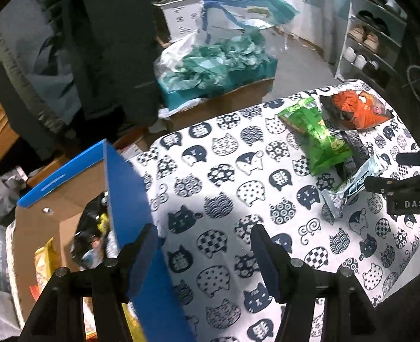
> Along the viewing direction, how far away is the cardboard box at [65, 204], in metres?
0.229m or so.
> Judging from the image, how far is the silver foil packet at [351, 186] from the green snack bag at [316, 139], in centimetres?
It comes to 8.8cm.
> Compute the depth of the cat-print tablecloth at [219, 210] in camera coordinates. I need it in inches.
I'd say 9.4in.
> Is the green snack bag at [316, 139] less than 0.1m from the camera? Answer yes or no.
No.
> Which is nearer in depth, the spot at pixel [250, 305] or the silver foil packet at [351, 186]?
Going with the spot at pixel [250, 305].
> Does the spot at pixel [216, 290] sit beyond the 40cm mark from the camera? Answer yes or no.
No.
